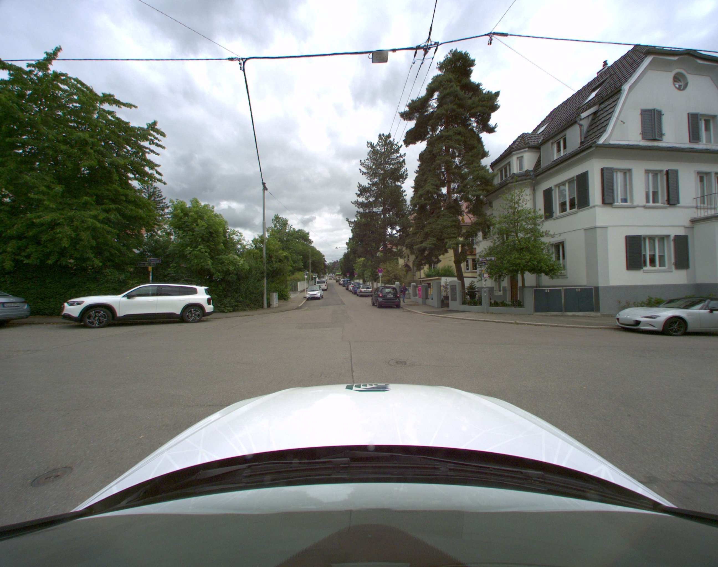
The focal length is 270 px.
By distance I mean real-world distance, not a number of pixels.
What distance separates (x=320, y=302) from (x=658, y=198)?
23238 millimetres

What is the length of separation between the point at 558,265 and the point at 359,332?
1047cm

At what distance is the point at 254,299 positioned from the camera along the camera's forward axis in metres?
18.4

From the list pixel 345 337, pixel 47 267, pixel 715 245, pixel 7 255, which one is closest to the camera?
pixel 345 337

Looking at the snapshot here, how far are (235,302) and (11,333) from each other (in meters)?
8.98

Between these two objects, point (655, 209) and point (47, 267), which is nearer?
point (47, 267)

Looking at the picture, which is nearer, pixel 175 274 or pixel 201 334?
pixel 201 334

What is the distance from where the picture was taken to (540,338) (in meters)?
7.78

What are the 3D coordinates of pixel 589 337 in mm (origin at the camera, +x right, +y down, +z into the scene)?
(6634, 1630, 7924)

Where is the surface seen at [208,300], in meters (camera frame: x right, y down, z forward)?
(-6.84, 0.80, 11.84)

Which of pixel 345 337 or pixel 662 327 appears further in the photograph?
pixel 662 327

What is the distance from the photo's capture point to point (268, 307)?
2028cm

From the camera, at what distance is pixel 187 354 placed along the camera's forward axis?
6.06 meters

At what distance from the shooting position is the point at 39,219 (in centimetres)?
1018

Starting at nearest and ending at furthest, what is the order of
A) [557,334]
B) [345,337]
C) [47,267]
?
[345,337] < [557,334] < [47,267]

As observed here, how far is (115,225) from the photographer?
1474 centimetres

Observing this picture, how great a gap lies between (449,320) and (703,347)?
7.44 m

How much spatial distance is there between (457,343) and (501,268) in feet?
28.6

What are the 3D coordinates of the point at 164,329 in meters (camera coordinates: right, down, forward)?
(-7.08, 1.68, 9.51)

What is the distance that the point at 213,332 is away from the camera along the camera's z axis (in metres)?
9.22

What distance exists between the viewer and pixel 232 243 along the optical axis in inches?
669

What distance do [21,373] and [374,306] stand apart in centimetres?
1725

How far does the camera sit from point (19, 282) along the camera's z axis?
11.5m
